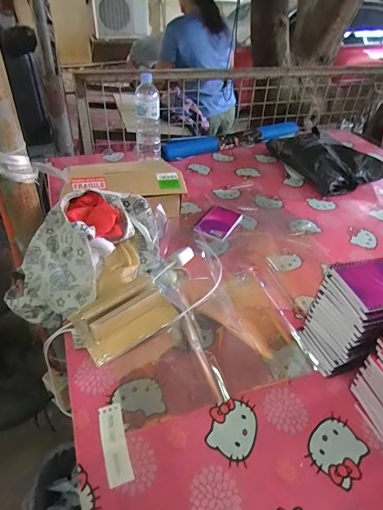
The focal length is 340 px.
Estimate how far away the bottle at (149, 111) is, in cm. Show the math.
Edge pixels: (146, 72), (148, 159)
Actual span ~ 27.5 cm
Span in pixels = sqrt((148 - 146)**2 + (159 - 72)**2) = 87 px
Distance from the camera = focal length * actual span / span in pixels = 340 * 27.5 / 87 = 107.5 cm
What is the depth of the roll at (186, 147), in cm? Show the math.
Edge pixels: (161, 152), (219, 142)
Actual span ~ 20.5 cm
Span in pixels = sqrt((219 - 161)**2 + (152 - 142)**2) = 59 px
Distance from the camera = focal length * actual span / span in pixels = 340 * 20.5 / 59 = 118.1 cm
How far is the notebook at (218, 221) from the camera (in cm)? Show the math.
Edge pixels: (193, 228), (242, 216)
Actual span ~ 13.3 cm
Span in pixels = sqrt((242 - 193)**2 + (228 - 216)**2) = 50 px
Distance from the camera = focal length * actual span / span in pixels = 340 * 13.3 / 50 = 90.4 cm
